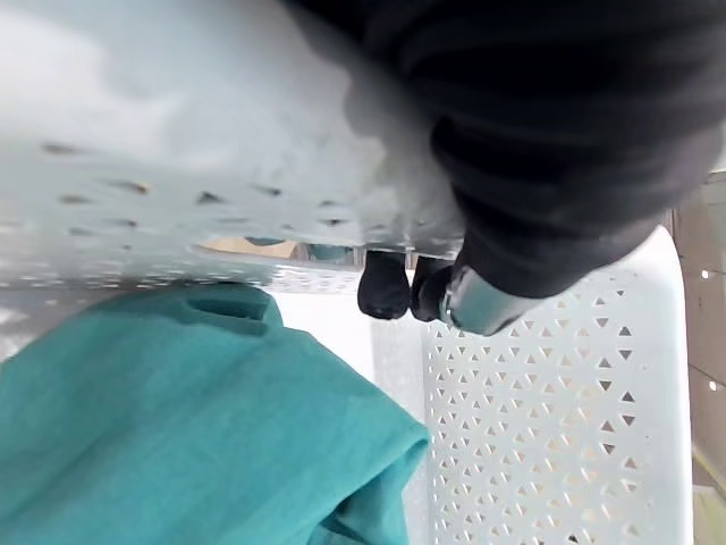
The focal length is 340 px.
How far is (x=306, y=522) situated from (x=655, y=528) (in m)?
0.176

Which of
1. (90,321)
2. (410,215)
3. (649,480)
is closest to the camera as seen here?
(410,215)

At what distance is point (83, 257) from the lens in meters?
0.099

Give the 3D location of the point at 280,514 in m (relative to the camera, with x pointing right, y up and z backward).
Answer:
(-0.033, -0.084, -0.124)

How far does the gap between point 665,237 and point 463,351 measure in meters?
0.138

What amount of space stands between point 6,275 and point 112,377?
0.047 meters

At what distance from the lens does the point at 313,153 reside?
0.055 metres

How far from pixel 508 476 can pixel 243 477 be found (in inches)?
6.69

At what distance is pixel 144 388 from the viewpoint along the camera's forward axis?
0.414ft

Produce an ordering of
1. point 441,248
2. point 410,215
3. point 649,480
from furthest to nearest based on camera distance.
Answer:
1. point 649,480
2. point 441,248
3. point 410,215

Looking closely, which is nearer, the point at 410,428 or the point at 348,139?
the point at 348,139

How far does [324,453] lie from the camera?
13.2 cm

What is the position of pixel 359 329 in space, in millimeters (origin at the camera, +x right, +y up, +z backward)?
(-10, -34, -247)

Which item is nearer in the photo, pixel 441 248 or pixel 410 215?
pixel 410 215

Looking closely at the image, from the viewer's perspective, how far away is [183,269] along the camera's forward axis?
0.395 feet

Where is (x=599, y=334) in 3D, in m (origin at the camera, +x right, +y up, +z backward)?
(0.127, -0.029, -0.191)

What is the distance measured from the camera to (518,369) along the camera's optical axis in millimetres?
215

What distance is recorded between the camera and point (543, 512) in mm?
201

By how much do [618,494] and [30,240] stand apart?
269mm

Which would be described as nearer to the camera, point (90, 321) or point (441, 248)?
point (441, 248)

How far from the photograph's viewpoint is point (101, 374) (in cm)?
12.6

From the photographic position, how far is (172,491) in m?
0.115

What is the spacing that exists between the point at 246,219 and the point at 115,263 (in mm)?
65
